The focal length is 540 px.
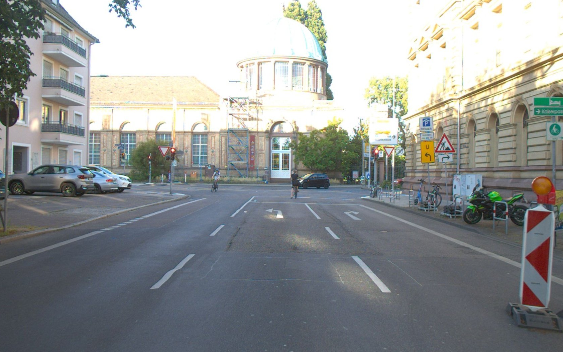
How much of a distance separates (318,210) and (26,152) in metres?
19.2

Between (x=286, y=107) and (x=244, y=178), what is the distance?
11.0m

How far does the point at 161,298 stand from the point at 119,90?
75.2 metres

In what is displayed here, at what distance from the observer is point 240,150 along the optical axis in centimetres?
7191

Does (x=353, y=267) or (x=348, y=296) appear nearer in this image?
(x=348, y=296)

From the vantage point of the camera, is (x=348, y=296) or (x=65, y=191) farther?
(x=65, y=191)

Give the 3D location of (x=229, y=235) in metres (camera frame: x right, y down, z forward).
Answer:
(-1.33, 1.43, 13.78)

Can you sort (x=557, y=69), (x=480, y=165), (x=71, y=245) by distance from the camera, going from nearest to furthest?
(x=71, y=245), (x=557, y=69), (x=480, y=165)

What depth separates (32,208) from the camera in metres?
21.3

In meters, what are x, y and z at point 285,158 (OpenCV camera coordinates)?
(0.53, -2.19, 72.21)

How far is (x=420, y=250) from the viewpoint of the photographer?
449 inches

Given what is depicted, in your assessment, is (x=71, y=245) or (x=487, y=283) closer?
(x=487, y=283)

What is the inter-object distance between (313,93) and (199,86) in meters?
16.7

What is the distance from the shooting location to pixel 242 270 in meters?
8.60

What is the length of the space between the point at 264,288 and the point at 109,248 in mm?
5232

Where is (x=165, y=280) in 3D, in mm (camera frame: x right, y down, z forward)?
(-1675, 1439, 7825)

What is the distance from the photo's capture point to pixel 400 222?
18.3 meters

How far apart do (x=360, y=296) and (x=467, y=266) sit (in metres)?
3.49

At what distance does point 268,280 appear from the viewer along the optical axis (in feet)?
25.9

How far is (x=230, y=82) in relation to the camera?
231 ft

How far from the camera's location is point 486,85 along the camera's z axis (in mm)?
26144

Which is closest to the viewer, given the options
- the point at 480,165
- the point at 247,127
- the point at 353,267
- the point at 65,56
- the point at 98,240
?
the point at 353,267

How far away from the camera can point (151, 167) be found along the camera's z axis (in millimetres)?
69078
